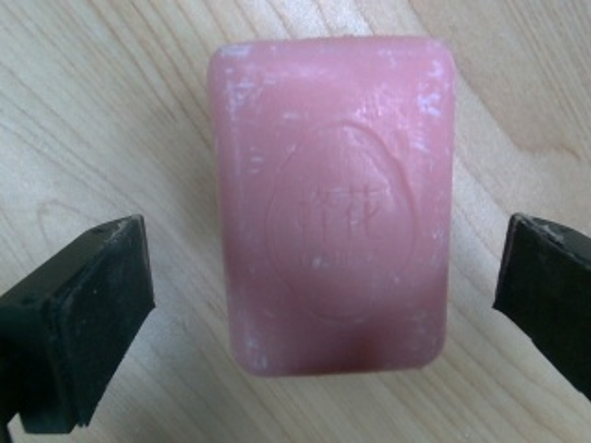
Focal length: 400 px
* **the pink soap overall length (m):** 0.070
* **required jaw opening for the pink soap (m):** 0.048
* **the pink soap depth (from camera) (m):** 0.081
